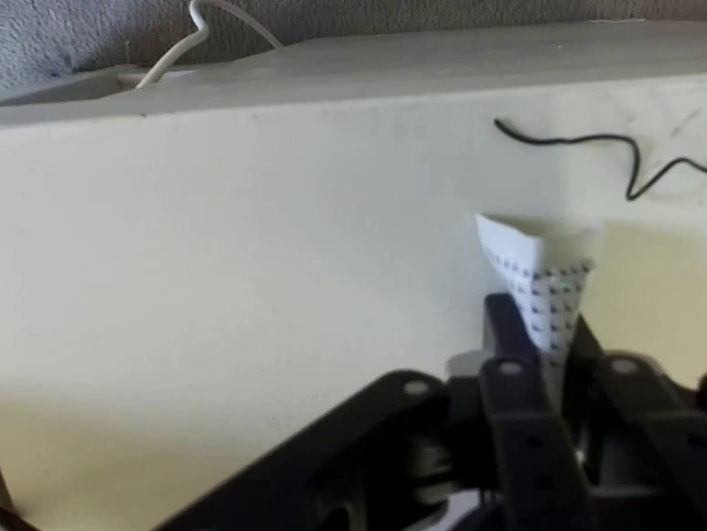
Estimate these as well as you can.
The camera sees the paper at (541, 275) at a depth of 5.6 inches.
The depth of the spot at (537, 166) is 6.0 inches.
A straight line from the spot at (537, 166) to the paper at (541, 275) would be 1.1 inches long.
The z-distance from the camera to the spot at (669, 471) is 3.5 inches.
